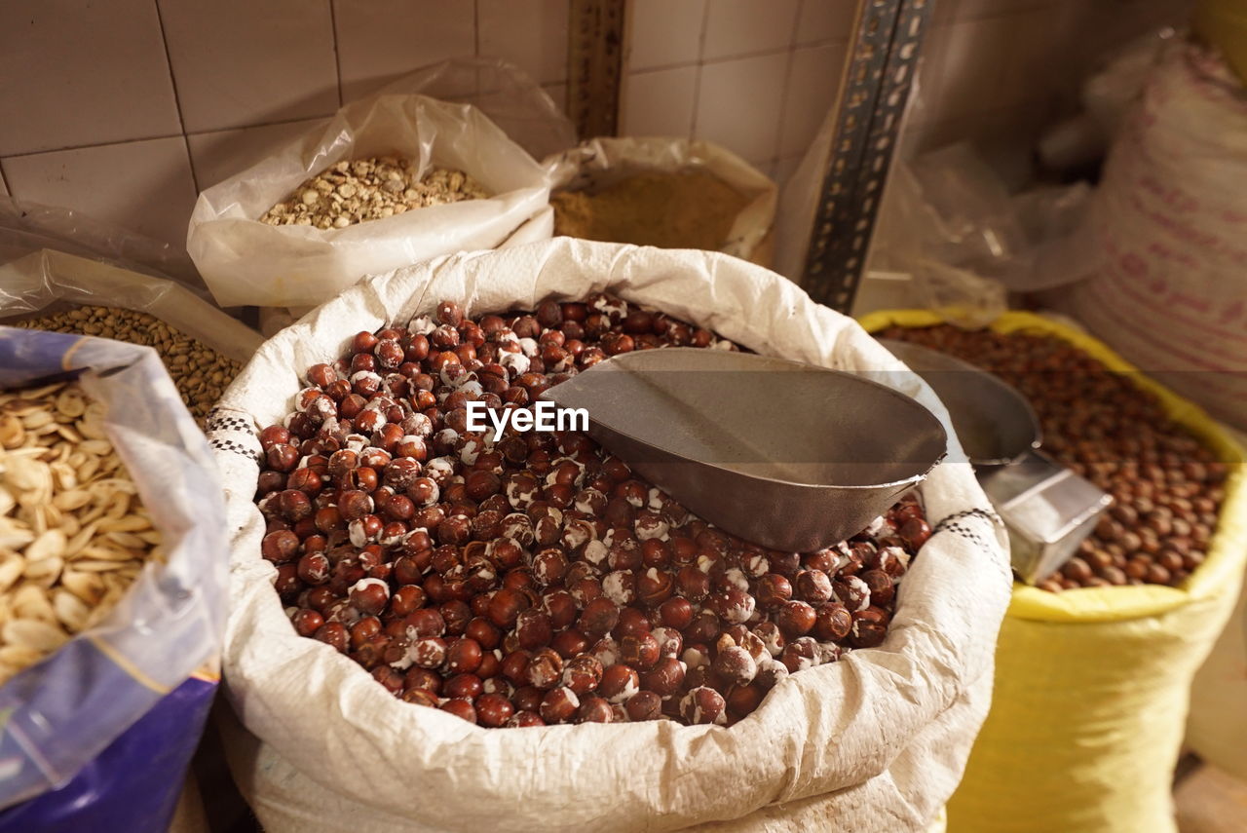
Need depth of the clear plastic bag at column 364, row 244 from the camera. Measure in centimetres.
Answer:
71.4
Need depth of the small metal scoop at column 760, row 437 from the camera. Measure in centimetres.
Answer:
66.5
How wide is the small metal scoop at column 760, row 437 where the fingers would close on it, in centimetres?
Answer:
10.7
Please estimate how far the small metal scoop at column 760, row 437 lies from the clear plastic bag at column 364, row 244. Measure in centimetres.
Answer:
28.8
